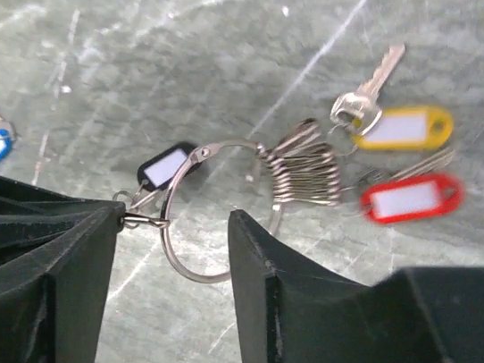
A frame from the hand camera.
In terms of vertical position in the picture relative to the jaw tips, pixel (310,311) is further down.
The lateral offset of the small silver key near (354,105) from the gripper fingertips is 101 millimeters right.
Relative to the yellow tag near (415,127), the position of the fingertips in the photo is lower.
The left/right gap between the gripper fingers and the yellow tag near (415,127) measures 128 millimeters right.
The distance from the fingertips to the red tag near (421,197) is 143 millimeters.
